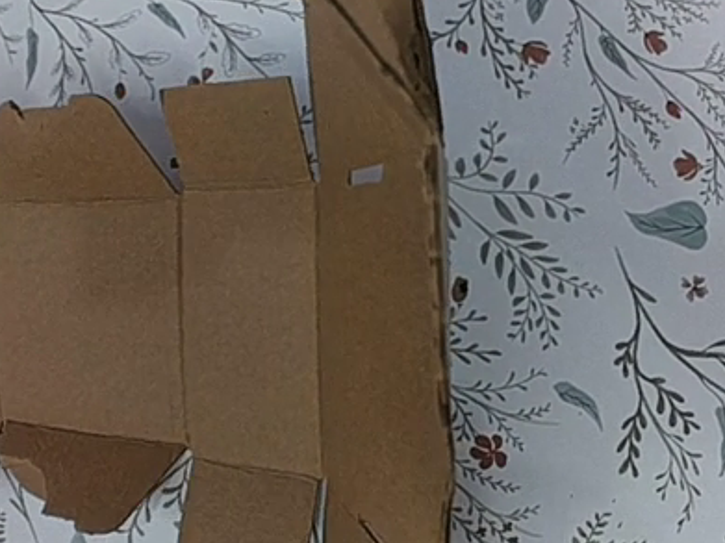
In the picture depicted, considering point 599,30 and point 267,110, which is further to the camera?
point 599,30

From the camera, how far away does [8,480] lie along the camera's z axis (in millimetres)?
258

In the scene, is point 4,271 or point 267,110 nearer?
point 267,110

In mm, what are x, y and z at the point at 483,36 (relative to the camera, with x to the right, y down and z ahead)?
(49, -98, 246)

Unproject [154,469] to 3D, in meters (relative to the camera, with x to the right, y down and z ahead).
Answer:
(-0.083, 0.078, 0.234)

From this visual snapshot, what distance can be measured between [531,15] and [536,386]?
152 millimetres

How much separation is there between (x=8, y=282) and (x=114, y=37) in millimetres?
123

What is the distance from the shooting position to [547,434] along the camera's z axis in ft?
0.741

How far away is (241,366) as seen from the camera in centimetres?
22.8

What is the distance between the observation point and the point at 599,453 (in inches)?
8.75

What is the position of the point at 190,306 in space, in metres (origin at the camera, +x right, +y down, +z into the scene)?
(-0.065, 0.013, 0.233)

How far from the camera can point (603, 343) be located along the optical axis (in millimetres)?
226

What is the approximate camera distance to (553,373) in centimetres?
22.8

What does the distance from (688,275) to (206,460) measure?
20.0 cm

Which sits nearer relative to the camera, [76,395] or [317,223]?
[317,223]

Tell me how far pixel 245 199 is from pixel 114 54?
0.115 m

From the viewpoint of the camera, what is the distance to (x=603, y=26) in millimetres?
239

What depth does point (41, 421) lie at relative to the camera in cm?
24.2

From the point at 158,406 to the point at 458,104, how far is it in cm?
16.8

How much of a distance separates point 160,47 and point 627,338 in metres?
0.236

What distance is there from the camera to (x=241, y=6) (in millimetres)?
264
